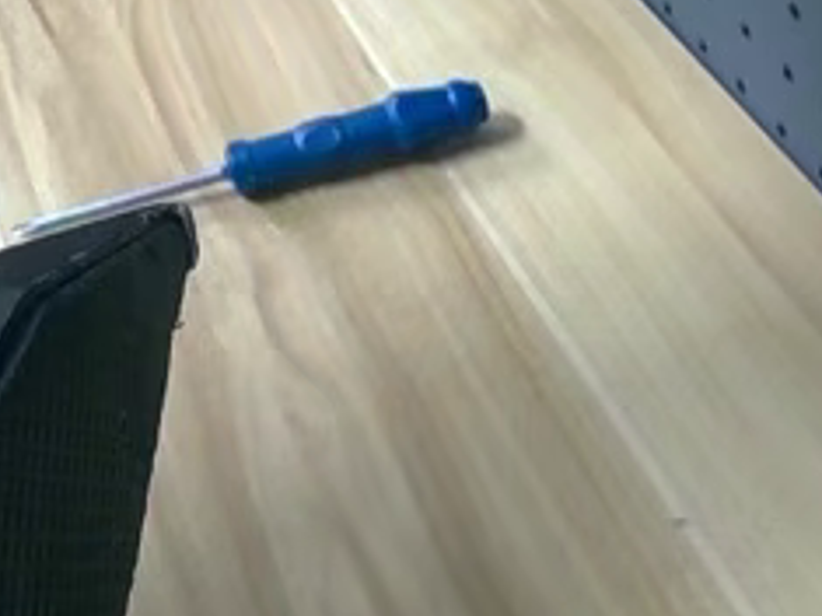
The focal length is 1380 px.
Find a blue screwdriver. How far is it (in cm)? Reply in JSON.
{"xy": [431, 117], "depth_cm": 45.3}
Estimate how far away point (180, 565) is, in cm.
35.1
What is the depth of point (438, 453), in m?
0.37
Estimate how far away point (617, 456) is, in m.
0.37
